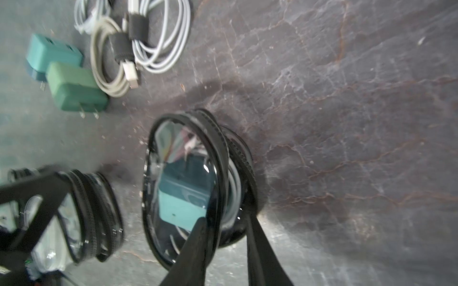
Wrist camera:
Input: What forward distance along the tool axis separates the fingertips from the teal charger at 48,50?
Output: approximately 13.9cm
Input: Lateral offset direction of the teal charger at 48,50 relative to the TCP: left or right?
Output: left
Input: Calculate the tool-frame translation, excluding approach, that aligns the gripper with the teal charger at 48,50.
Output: 20.2cm to the left; 9.1cm up
